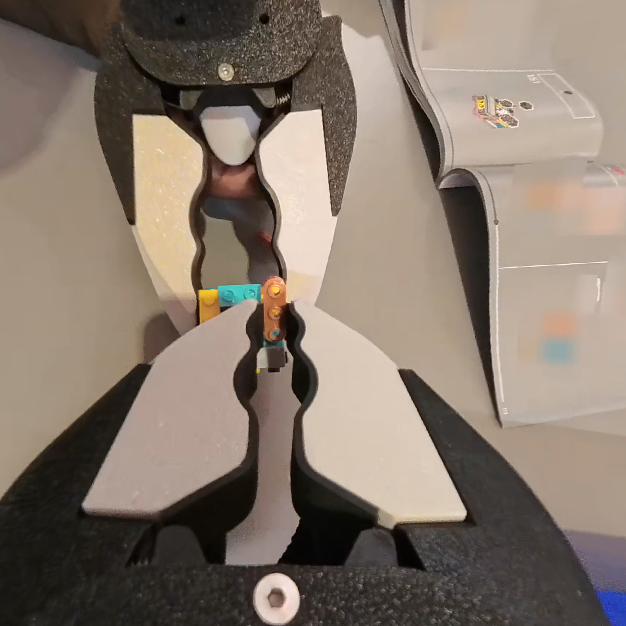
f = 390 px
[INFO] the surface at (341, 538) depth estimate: 7.1 cm
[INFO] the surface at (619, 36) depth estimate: 38.6 cm
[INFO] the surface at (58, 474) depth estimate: 6.3 cm
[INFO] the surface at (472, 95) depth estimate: 29.9 cm
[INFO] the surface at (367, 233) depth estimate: 26.6 cm
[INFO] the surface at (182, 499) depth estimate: 6.2 cm
